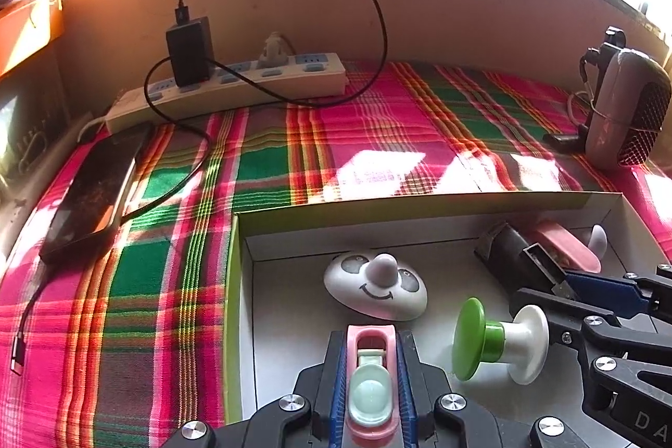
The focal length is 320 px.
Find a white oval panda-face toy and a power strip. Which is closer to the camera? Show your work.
White oval panda-face toy: pixel (379, 286), depth: about 12.6 cm
Power strip: pixel (310, 75), depth: about 25.7 cm
Compare the depths: 12.6 < 25.7
Closer to the camera: white oval panda-face toy
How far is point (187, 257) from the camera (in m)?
0.154
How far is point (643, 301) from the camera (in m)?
0.105
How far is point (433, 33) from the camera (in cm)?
34.5
